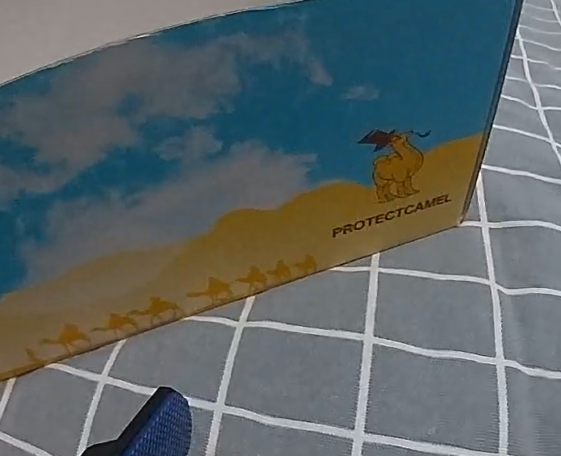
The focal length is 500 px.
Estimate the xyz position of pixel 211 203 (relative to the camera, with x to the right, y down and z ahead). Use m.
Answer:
(-0.023, -0.008, 0.160)

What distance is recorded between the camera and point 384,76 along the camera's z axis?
0.477 feet

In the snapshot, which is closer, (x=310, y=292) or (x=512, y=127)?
(x=310, y=292)

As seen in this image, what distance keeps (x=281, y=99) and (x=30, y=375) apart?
0.15 meters

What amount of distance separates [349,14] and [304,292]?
0.11 meters

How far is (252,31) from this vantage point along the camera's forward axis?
122 mm

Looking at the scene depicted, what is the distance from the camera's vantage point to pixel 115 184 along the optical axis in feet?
0.46

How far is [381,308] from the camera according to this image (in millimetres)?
186

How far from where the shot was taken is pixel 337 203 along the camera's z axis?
0.18 meters

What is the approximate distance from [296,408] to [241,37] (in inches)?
4.64

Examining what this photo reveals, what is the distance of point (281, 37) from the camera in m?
0.13

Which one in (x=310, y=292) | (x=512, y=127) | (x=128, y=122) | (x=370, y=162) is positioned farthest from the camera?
(x=512, y=127)

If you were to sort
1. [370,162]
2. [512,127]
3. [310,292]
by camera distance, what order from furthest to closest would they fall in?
1. [512,127]
2. [310,292]
3. [370,162]

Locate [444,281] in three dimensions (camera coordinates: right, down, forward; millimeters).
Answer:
(66, 21, 192)

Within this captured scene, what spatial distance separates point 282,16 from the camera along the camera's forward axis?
12.1cm

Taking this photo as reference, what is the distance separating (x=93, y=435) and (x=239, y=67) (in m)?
0.14

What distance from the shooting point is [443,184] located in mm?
193

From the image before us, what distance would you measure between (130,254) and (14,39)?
0.778 feet

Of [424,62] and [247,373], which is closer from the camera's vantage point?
[424,62]

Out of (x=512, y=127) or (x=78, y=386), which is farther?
(x=512, y=127)

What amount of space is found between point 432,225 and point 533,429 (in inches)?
3.86

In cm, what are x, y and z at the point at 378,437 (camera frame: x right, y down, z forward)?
(3.0, 6.9, 15.0)

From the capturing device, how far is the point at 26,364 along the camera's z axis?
0.596ft
